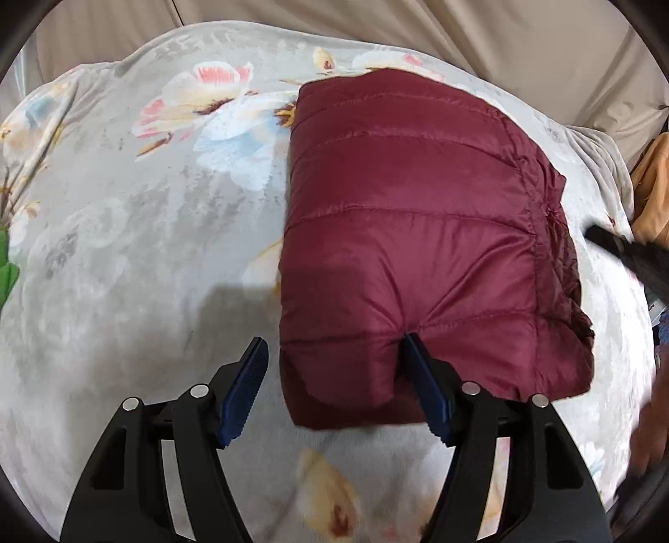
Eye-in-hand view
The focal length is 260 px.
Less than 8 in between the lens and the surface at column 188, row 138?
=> no
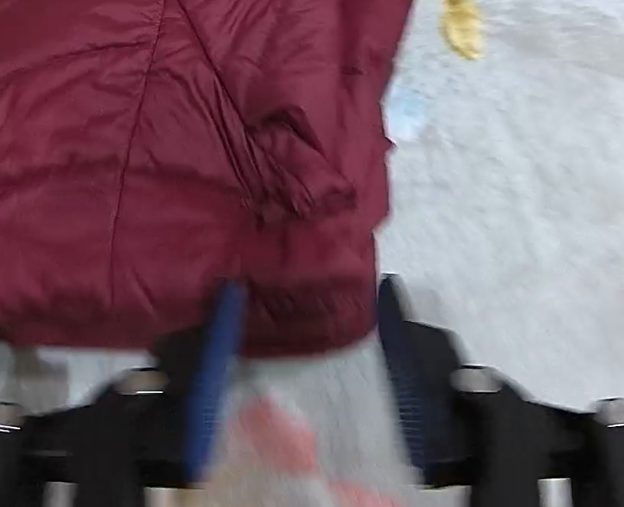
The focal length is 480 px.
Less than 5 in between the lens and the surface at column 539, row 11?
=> no
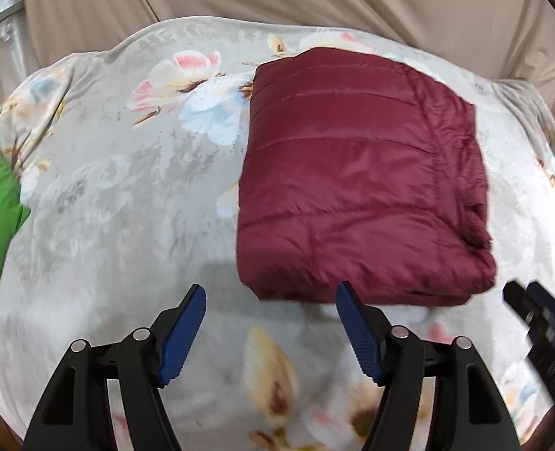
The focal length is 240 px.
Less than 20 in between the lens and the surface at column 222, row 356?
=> yes
